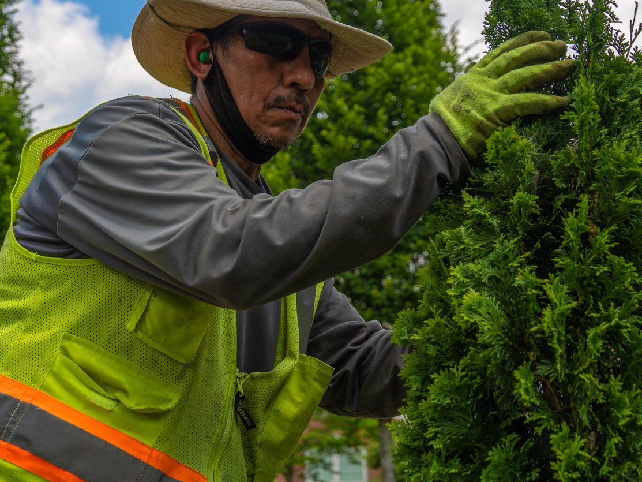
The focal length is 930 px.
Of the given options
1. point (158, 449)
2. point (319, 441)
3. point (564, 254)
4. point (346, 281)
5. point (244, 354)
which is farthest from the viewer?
point (319, 441)

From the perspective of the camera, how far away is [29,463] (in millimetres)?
2280

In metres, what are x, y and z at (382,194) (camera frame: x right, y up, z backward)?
(0.14, 0.10, -2.07)

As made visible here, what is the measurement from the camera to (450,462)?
2093 mm

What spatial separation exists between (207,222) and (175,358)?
0.51 m

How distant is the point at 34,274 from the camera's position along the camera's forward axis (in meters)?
2.43

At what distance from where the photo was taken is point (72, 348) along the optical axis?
234 centimetres

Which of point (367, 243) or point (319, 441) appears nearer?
point (367, 243)

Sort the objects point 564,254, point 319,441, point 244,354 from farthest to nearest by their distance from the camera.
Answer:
point 319,441 → point 244,354 → point 564,254

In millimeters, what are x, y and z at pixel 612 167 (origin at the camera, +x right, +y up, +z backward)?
(636, 160, -2031)

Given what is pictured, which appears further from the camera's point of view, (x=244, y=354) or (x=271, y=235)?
(x=244, y=354)

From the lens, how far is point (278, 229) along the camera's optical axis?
2049 millimetres

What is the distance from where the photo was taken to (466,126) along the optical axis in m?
2.18

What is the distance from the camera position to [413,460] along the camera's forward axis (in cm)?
222

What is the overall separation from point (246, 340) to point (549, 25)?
1.29 m

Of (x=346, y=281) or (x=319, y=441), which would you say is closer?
(x=346, y=281)

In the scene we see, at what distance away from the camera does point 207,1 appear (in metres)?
2.74

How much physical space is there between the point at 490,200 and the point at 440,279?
0.25 metres

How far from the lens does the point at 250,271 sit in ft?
6.72

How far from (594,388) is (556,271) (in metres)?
0.30

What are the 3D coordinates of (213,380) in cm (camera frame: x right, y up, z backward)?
(-30, -39, -259)

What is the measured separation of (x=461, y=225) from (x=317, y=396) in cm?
90

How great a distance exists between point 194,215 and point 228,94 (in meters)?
0.85
